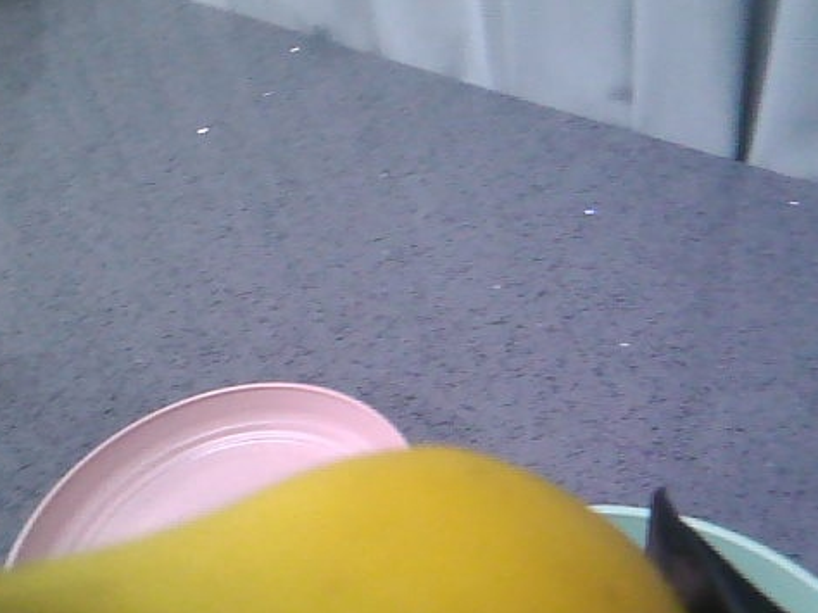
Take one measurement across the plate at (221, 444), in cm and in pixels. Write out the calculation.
True size ≈ 16.5 cm
Opposite edges: (35, 511), (360, 400)
Size in pixels = √((360 - 35)² + (511 - 400)²) = 343 px
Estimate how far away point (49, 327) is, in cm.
55.8
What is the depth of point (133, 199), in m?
0.655
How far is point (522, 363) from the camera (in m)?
0.492
